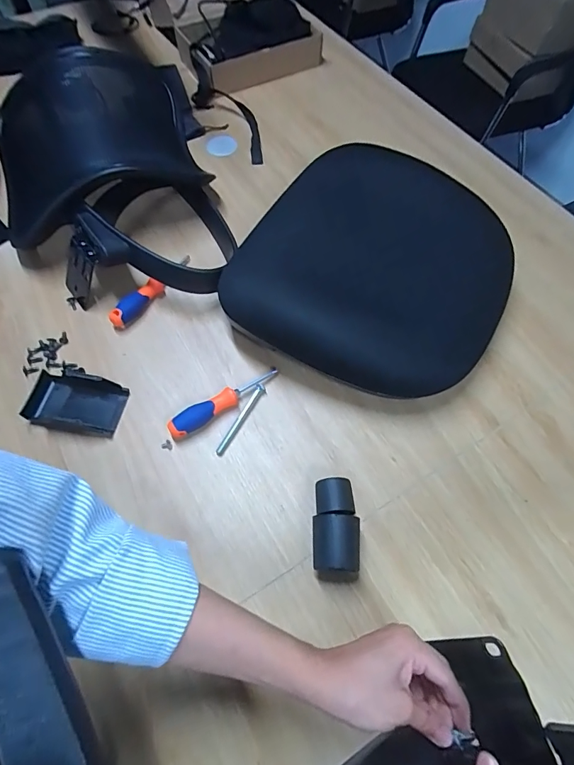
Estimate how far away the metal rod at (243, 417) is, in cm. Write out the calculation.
Opposite edges: (263, 386), (216, 455)
Real size parallel to the image plane ≈ 12.4 cm
Size in the image = √((263 − 216)² + (455 − 386)²) = 83 px
Focal length ≈ 410 px
Distance = focal length × real size ÷ size in the image = 410 × 12.4 ÷ 83 = 61.3 cm
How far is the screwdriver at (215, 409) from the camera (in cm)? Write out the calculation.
Opposite edges: (169, 434), (276, 369)
Real size parallel to the image plane ≈ 18.8 cm
Size in the image = √((276 − 169)² + (434 − 369)²) = 125 px
Distance = focal length × real size ÷ size in the image = 410 × 18.8 ÷ 125 = 61.7 cm
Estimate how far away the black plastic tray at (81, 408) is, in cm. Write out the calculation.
Opposite edges: (30, 394), (122, 413)
Real size parallel to the image plane ≈ 14.0 cm
Size in the image = √((122 − 30)² + (413 − 394)²) = 94 px
Distance = focal length × real size ÷ size in the image = 410 × 14.0 ÷ 94 = 61.1 cm
